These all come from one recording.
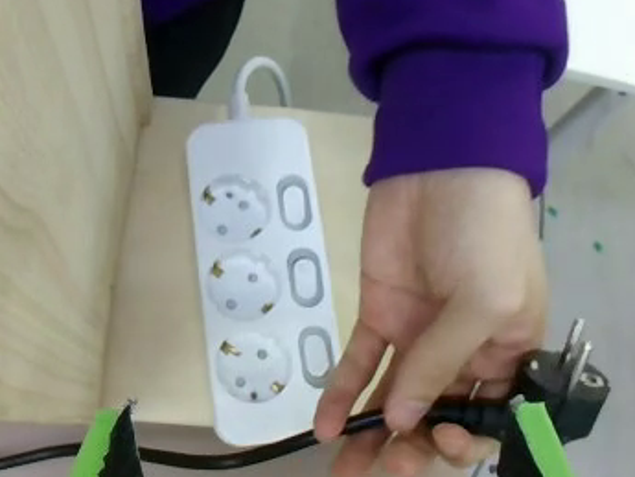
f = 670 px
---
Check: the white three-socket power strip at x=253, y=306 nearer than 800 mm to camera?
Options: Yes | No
Yes
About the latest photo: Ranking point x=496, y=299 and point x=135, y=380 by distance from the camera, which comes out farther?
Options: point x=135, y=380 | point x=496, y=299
point x=135, y=380
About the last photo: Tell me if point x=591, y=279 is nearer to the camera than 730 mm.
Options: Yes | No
No
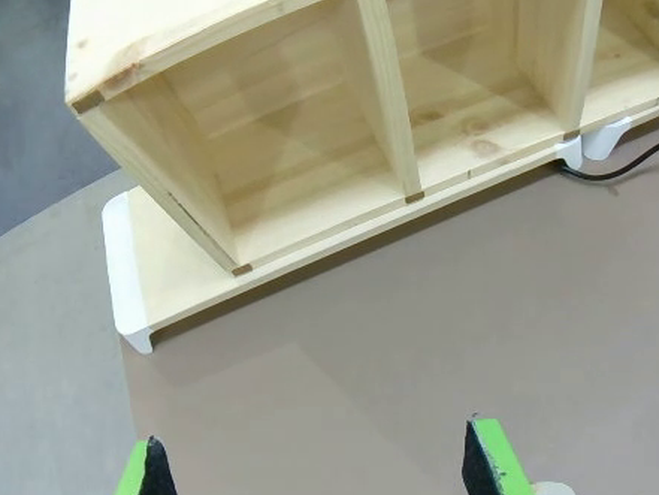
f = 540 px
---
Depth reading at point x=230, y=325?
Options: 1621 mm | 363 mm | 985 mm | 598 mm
598 mm
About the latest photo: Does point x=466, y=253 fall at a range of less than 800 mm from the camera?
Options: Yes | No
Yes
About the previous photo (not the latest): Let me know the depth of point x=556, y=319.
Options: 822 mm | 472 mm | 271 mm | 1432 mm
1432 mm
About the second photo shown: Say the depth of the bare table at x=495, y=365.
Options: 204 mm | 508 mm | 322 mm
508 mm
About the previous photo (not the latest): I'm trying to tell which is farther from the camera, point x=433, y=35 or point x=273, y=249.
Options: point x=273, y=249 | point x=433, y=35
point x=273, y=249
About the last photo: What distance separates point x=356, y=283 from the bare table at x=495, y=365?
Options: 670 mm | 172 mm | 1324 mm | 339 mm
172 mm
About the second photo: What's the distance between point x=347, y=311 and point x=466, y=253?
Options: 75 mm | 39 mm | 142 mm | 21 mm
142 mm
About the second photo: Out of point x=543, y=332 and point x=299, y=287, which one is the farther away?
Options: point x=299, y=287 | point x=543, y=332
point x=299, y=287
